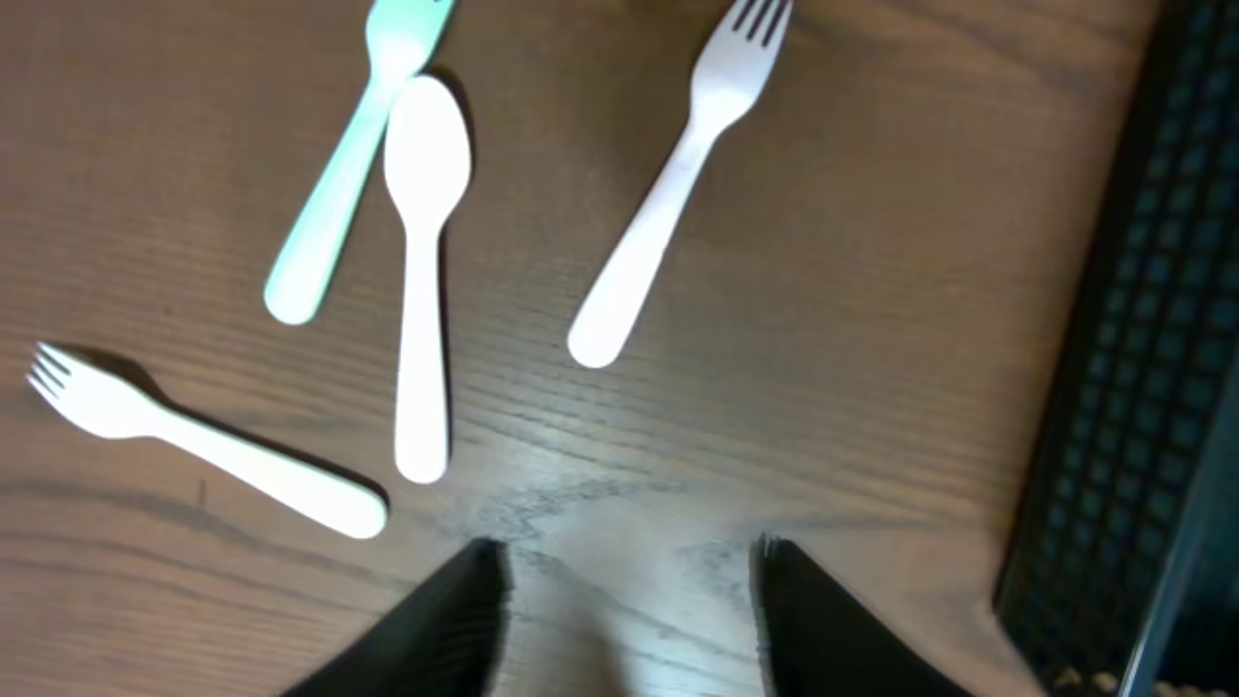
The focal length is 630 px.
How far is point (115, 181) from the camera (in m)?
0.250
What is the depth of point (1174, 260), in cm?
20.6
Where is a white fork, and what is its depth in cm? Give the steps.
Pixel: (97, 399)
Edge pixels: (31, 371), (380, 528)
Size in the image = sqrt((380 - 31)**2 + (528 - 371)**2) = 383 px
Physical size ~ 16.2 cm
Depth = focal length * physical size / size in the image = 630 * 16.2 / 383 = 26.6 cm
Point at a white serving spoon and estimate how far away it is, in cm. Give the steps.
Pixel: (428, 161)
Edge pixels: (426, 76), (426, 483)
Size in the image = 483 - 76 = 407 px
Physical size ~ 16.1 cm
Depth = focal length * physical size / size in the image = 630 * 16.1 / 407 = 24.9 cm
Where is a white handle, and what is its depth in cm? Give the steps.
Pixel: (316, 492)
Edge pixels: (166, 416), (385, 526)
Size in the image = sqrt((385 - 166)**2 + (526 - 416)**2) = 245 px
Physical size ~ 10.2 cm
Depth = focal length * physical size / size in the image = 630 * 10.2 / 245 = 26.2 cm
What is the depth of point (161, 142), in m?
0.248
